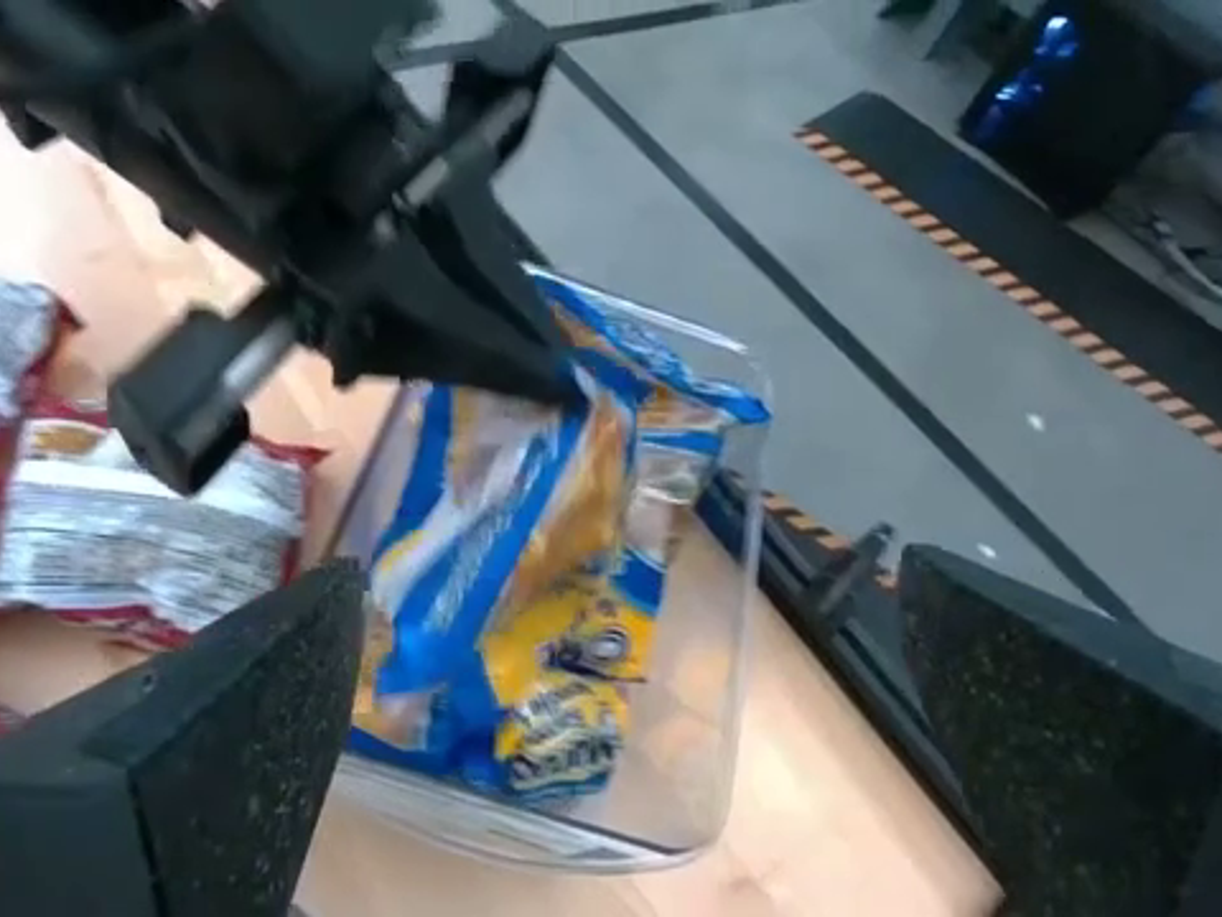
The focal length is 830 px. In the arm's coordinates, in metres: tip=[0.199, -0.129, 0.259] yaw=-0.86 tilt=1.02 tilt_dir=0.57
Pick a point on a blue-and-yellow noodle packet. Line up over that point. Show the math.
Blue-and-yellow noodle packet: pixel (594, 419)
Going straight down, the gripper lands at: (431, 911)
Offset right in the picture ≈ 0.021 m
Offset up in the picture ≈ 0.107 m
Picture right, in the arm's axes = (cos(yaw), sin(yaw)) = (cos(-0.86), sin(-0.86)) = (0.652, -0.758)
Picture up, in the arm's axes = (-sin(yaw), cos(yaw)) = (0.758, 0.652)
Move = offset right × picture right + offset up × picture up = 0.021 × (0.652, -0.758) + 0.107 × (0.758, 0.652) = (0.095, 0.054) m
New position = tip + move = (0.199, -0.129) + (0.095, 0.054) = (0.294, -0.075) m
Length of the move = √(0.095² + 0.054²) = 0.109 m
Lined up already (within 0.02 m)? 0.109 ≥ 0.02, so no
